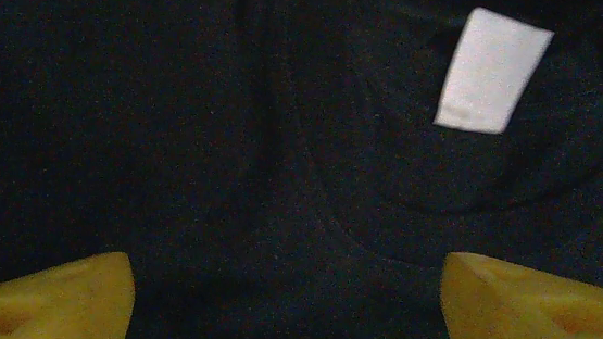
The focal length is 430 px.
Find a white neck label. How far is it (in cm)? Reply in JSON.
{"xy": [491, 68], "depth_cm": 17.1}
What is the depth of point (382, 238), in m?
0.156
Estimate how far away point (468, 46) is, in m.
0.170
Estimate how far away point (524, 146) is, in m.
0.179
